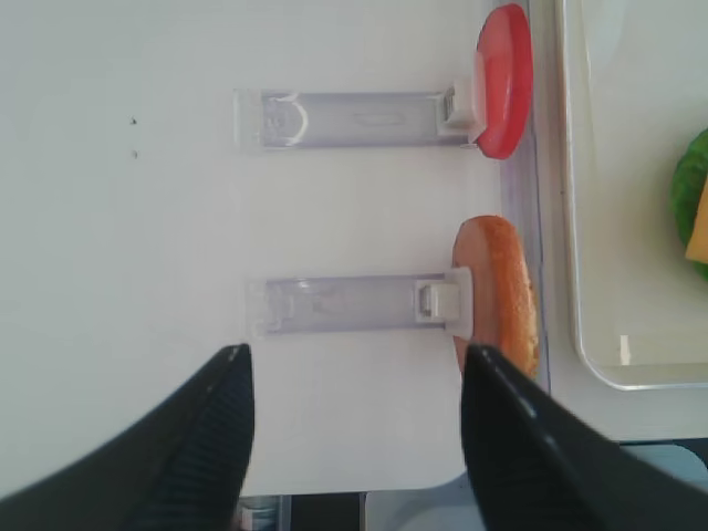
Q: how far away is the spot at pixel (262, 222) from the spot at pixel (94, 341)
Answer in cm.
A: ~12 cm
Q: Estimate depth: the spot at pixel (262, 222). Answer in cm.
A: Roughly 34 cm from the viewpoint.
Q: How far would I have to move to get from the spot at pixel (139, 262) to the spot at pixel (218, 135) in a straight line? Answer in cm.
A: roughly 9 cm
